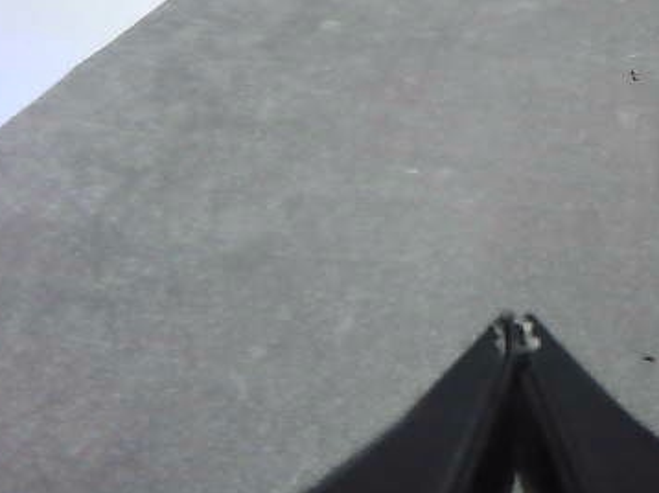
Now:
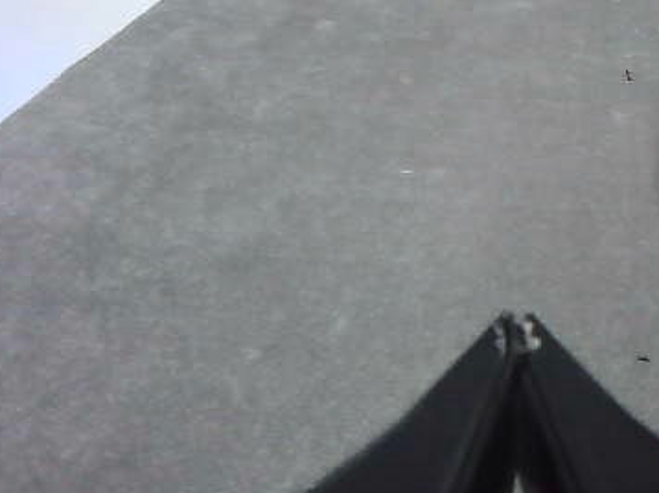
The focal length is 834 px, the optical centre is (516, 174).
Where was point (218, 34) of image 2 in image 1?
[223, 33]
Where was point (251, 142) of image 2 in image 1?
[256, 141]
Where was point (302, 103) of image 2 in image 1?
[308, 103]
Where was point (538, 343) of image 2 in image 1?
on the gripper
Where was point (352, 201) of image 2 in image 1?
[357, 200]
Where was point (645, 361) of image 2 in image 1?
[649, 361]
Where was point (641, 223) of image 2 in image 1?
[646, 223]
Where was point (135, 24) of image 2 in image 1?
[140, 24]
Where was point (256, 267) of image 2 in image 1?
[262, 266]
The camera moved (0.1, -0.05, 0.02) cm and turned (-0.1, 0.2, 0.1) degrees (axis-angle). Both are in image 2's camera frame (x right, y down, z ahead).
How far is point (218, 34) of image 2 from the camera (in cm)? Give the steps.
Same point in image 1: (223, 33)
Lens distortion: small
Corrected for the turn = (223, 33) rotated by (0.1, -0.2, -0.1) degrees = (219, 32)
Disparity in y = 32 - 34 = -2 px, too small to triangulate
Depth by eye ~ 56.2 cm
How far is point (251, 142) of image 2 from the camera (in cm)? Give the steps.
Same point in image 1: (256, 141)
Lens distortion: small
Corrected for the turn = (256, 141) rotated by (0.1, -0.2, -0.1) degrees = (253, 140)
Disparity in x = 253 - 251 = 2 px, too small to triangulate
Depth by eye ~ 43.4 cm
